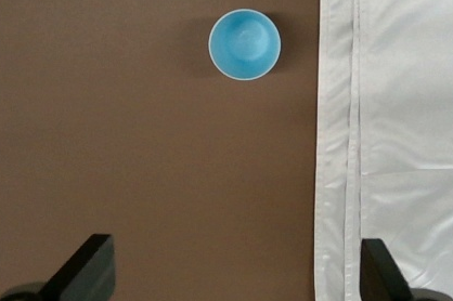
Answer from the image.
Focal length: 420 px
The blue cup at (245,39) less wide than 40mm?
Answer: no
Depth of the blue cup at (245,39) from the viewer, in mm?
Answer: The depth is 522mm.
